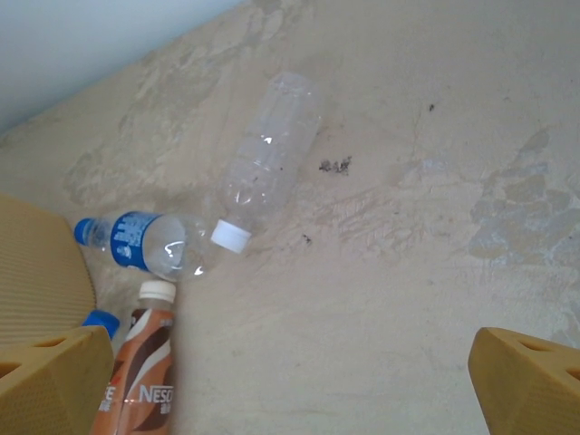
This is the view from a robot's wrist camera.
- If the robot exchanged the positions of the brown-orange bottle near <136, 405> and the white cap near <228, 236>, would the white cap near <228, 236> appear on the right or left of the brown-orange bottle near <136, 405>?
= left
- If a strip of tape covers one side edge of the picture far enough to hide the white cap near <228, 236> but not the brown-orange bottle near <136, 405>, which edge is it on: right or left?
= right
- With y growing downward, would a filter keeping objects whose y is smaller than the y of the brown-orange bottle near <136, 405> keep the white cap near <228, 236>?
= yes
